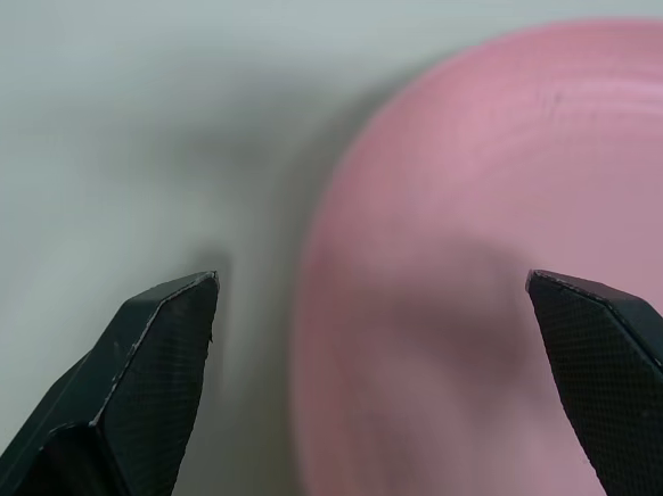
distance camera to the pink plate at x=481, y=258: 11.7cm
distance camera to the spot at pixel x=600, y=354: 7.5cm
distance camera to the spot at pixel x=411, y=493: 9.0cm
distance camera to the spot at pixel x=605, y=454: 7.4cm
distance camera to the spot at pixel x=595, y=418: 7.7cm
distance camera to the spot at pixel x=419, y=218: 12.1cm
